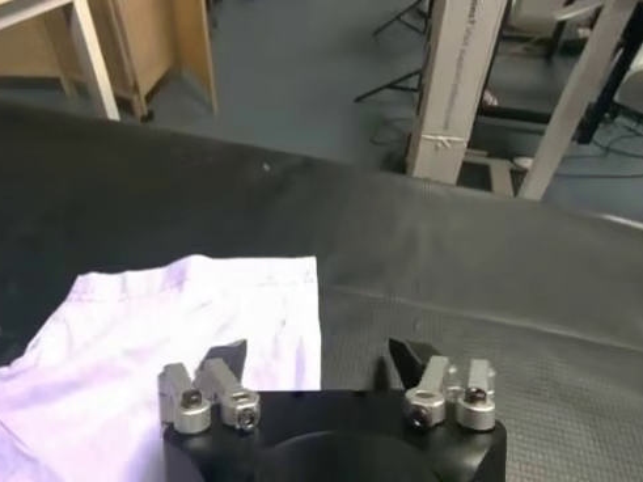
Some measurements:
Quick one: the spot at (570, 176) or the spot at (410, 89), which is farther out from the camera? Looking at the spot at (410, 89) and the spot at (570, 176), the one further back is the spot at (410, 89).
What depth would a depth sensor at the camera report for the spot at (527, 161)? The spot at (527, 161) lies at roughly 6.0 ft from the camera.
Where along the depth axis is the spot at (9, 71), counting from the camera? The depth of the spot at (9, 71) is 6.7 ft.
